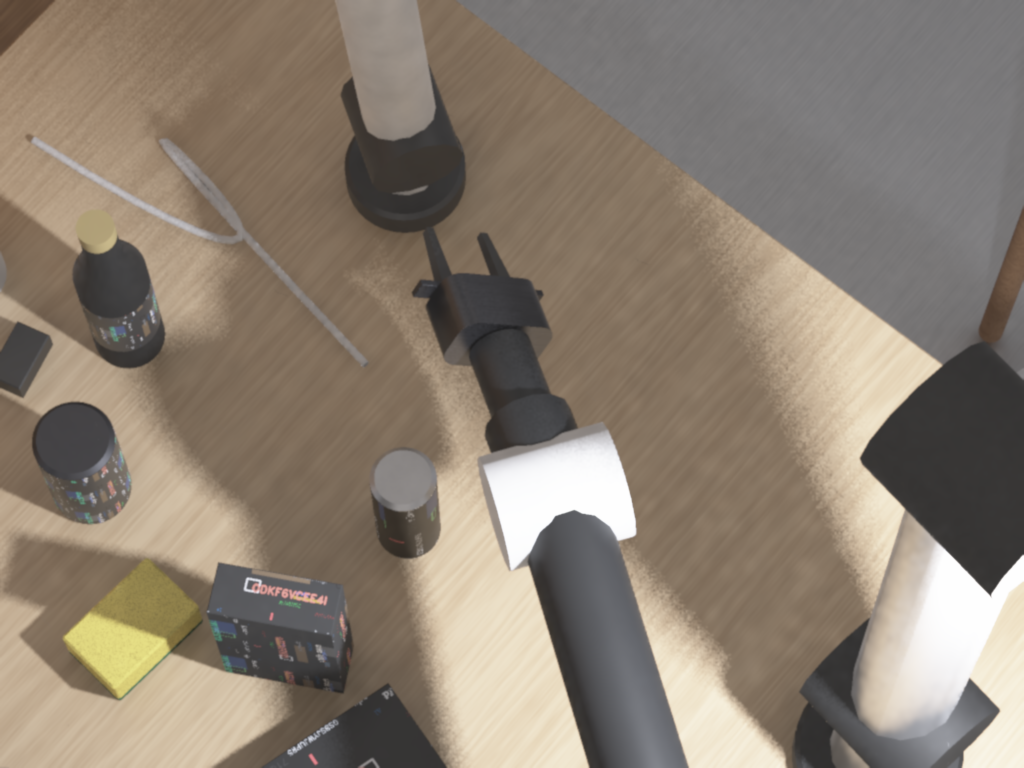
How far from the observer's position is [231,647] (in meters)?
2.502

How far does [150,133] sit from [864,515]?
2.277 feet

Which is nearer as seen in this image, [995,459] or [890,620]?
[995,459]

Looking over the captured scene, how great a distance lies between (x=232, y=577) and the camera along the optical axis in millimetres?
2428

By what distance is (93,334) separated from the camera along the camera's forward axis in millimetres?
2628

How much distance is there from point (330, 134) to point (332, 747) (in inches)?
22.00

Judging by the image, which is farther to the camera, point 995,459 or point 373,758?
point 373,758

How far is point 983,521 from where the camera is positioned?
5.935 ft

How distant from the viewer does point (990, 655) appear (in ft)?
8.473

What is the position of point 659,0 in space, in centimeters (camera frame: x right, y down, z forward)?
(17.5, -45.6, 379.0)

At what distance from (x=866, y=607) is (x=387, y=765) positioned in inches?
16.40

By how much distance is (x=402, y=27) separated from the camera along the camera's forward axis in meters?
2.405

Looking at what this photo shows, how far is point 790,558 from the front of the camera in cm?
261.2

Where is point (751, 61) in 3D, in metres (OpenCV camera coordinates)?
(0.282, -0.380, 3.762)

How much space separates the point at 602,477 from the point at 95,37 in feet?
2.428

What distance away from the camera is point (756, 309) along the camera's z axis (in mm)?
2688

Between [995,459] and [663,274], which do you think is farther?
[663,274]
